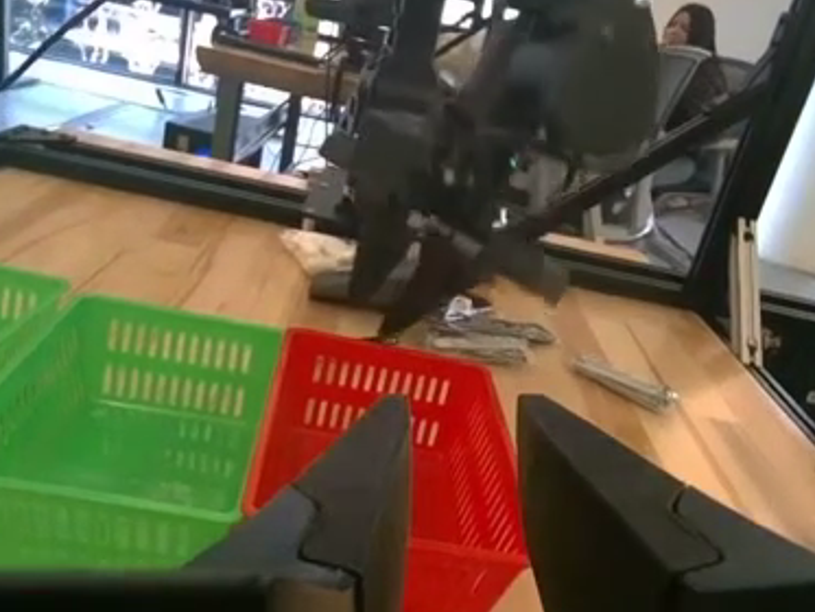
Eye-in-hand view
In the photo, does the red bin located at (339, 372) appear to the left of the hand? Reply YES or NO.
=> YES.
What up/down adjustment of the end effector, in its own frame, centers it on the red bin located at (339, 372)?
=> Down: 11.6 centimeters.
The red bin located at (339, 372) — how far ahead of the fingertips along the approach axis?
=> 25.2 centimeters.
